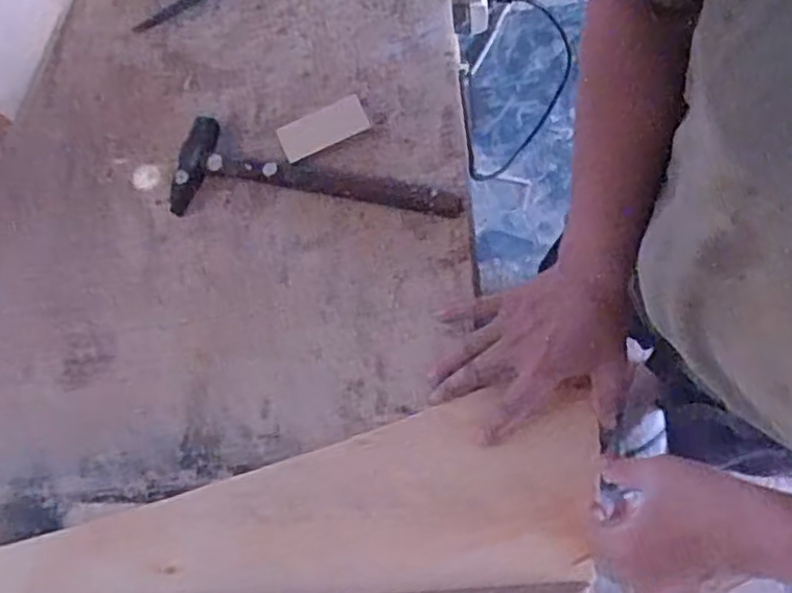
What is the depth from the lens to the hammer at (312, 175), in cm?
67.8
